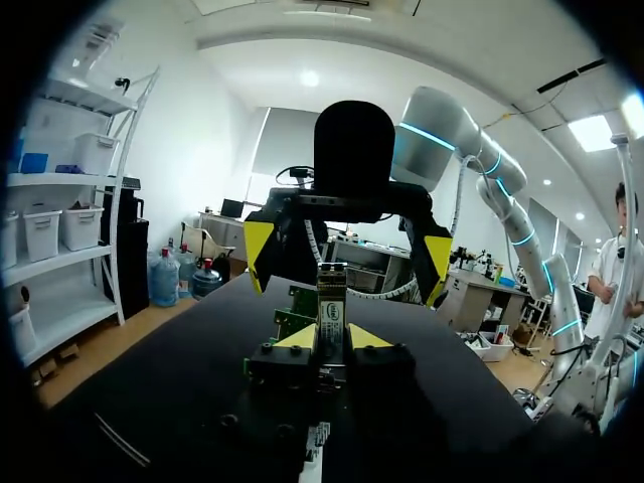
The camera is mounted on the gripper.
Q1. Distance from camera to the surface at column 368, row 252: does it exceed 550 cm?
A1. no

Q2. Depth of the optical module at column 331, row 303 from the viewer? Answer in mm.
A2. approx. 102 mm

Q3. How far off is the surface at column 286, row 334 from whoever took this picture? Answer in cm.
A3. approx. 18 cm

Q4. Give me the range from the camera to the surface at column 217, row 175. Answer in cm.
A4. approx. 263 cm

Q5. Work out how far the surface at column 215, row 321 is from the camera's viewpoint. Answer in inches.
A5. approx. 14 in

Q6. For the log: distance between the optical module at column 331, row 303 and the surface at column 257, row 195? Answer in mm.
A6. approx. 3292 mm

